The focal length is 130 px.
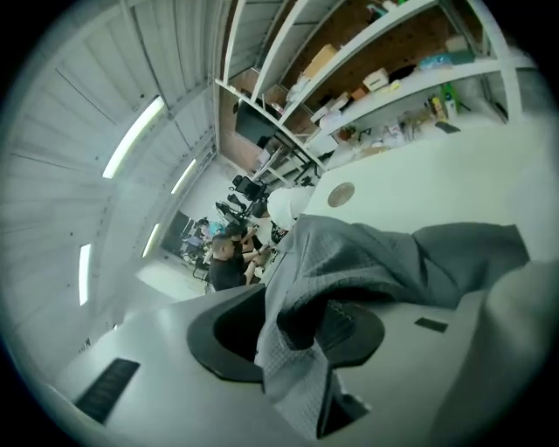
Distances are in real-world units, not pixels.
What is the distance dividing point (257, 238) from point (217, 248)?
1.018 meters

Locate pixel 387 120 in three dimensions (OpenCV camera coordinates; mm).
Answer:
(1203, -1171, 1045)

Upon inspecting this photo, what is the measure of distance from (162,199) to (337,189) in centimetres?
479.5

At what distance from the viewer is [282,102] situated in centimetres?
164.7

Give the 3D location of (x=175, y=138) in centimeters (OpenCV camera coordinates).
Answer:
(-253.0, -198.0, 230.9)

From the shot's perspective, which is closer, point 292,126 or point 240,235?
point 240,235

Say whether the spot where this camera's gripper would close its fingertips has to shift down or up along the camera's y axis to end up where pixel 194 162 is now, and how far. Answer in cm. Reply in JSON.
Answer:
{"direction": "up", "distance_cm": 184.0}

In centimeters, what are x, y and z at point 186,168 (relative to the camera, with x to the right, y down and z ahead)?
(-278.7, -153.1, 318.1)

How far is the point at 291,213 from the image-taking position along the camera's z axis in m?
1.226

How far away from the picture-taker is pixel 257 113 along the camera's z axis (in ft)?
5.402

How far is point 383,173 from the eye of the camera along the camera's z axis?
0.158 m

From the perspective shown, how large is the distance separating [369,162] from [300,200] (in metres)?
1.000

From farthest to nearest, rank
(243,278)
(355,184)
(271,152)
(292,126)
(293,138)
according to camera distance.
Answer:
(271,152) → (292,126) → (293,138) → (243,278) → (355,184)

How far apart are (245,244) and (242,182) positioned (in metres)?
2.419

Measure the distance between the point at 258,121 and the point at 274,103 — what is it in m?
0.699

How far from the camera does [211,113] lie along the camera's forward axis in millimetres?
2827

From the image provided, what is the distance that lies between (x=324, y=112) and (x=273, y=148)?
1724 mm

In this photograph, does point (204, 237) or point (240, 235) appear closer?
point (240, 235)

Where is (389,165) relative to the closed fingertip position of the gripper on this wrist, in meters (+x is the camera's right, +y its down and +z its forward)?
(0.151, -0.137, 0.045)

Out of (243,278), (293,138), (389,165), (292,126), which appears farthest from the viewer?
(292,126)

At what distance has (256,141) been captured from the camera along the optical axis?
7.931ft

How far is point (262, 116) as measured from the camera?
1679 mm

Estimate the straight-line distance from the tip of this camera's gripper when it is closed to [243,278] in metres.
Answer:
1.096

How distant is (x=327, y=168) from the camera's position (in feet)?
5.478

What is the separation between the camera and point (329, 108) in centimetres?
116.7

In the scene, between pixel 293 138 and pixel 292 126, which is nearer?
pixel 293 138

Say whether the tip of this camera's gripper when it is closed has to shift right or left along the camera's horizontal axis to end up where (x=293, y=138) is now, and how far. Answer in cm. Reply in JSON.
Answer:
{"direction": "right", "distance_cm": 12.4}
